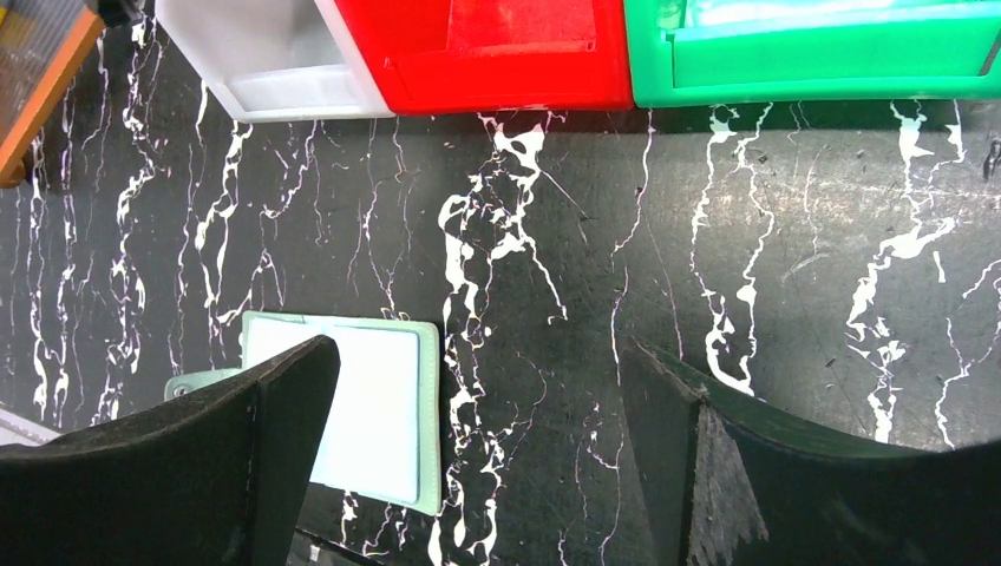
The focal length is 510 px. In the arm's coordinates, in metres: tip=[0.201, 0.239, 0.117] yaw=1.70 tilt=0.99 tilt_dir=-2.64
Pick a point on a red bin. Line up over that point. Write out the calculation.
Red bin: at (464, 56)
Going straight down, the gripper lands at: (589, 329)
Offset right in the picture ≈ -0.037 m
Offset up in the picture ≈ 0.118 m
Picture right, in the arm's axes = (cos(yaw), sin(yaw)) = (cos(1.70), sin(1.70)) = (-0.129, 0.992)
Picture up, in the arm's axes = (-sin(yaw), cos(yaw)) = (-0.992, -0.129)
Move = offset right · picture right + offset up · picture up = -0.037 · (-0.129, 0.992) + 0.118 · (-0.992, -0.129) = (-0.112, -0.052) m
Goal = tip + move = (0.201, 0.239) + (-0.112, -0.052) = (0.089, 0.187) m
Distance to move = √((-0.112)² + (-0.052)²) = 0.123 m
Lined up already (within 0.02 m)? 0.123 ≥ 0.02, so no
